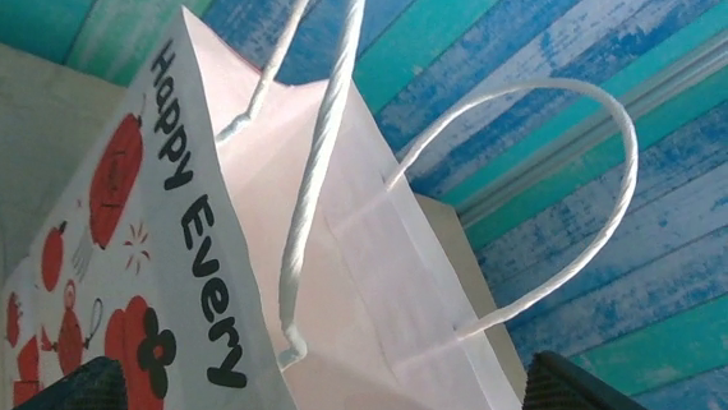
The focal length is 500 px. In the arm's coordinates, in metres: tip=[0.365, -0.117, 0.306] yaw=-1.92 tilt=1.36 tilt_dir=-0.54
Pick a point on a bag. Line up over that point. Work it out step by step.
Bag: at (159, 270)
Spot straight below the gripper: below the image
Gap right in the image ≈ -0.013 m
Gap up in the image ≈ 0.070 m
Image right, in the arm's axes = (cos(yaw), sin(yaw)) = (cos(-1.92), sin(-1.92)) = (-0.342, -0.940)
Image up, in the arm's axes = (-sin(yaw), cos(yaw)) = (0.940, -0.342)
Move = gap right × image right + gap up × image up = -0.013 × (-0.342, -0.940) + 0.070 × (0.940, -0.342) = (0.070, -0.012) m
Goal = tip + move = (0.365, -0.117) + (0.070, -0.012) = (0.435, -0.129) m
Length of the move = √(0.070² + (-0.012)²) = 0.071 m
Lined up before the move (within 0.02 m)? 0.071 ≥ 0.02, so no
